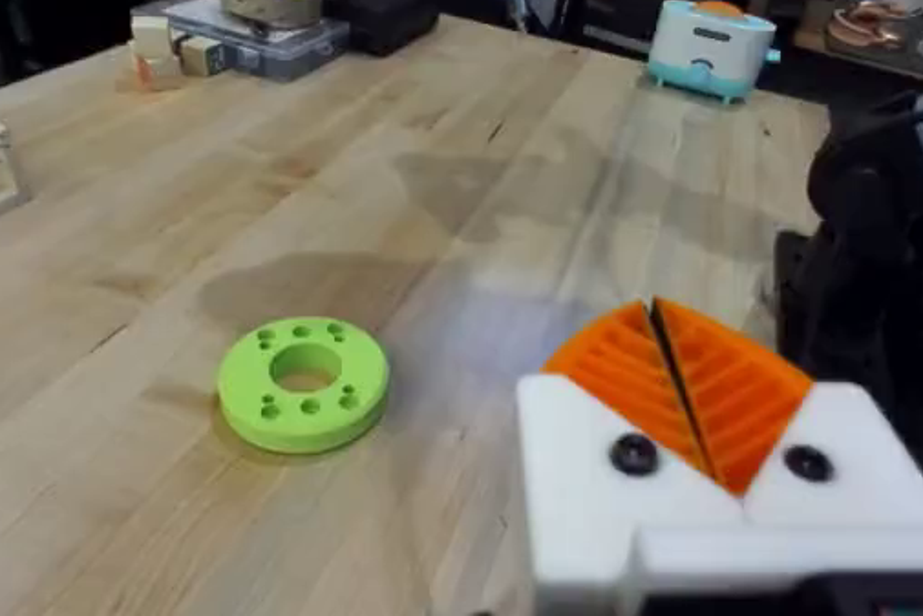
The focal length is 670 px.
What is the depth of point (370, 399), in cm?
34.5
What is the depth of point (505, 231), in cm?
52.5
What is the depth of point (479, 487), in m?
0.335
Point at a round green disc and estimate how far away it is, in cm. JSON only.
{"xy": [298, 417], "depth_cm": 33.0}
